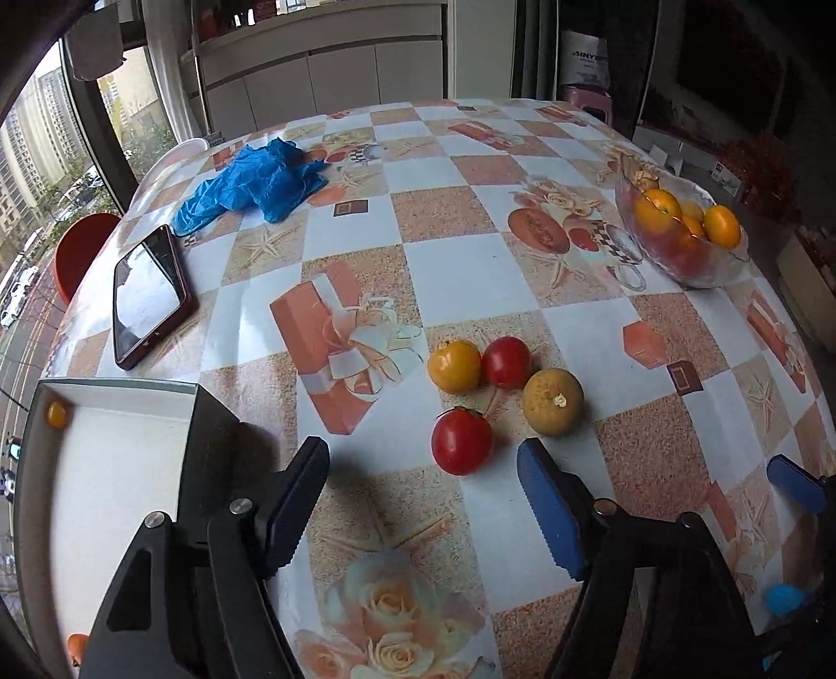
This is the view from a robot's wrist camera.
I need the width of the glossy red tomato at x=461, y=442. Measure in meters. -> Approximately 0.023 m.
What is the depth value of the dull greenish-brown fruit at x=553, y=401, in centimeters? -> Maybe 11.0 cm.
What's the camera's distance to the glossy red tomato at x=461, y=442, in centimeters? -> It's roughly 10.8 cm from the lens.
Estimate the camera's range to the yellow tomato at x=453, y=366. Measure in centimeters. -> Close to 12.5 cm.
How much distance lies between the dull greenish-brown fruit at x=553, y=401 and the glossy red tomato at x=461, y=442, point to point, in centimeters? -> The distance is about 3.7 cm.
